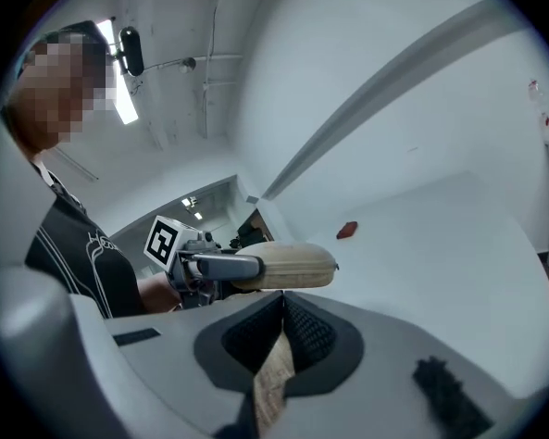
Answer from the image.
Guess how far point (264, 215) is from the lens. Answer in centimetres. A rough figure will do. Approx. 268 centimetres
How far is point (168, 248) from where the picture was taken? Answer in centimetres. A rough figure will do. Approx. 17 centimetres
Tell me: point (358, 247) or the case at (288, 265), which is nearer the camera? The case at (288, 265)
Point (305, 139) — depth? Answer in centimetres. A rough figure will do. Approx. 112 centimetres
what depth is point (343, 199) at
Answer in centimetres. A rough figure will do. Approx. 127 centimetres
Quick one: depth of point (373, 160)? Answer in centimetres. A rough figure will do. Approx. 86 centimetres
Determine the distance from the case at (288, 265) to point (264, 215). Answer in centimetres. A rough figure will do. Approx. 252 centimetres
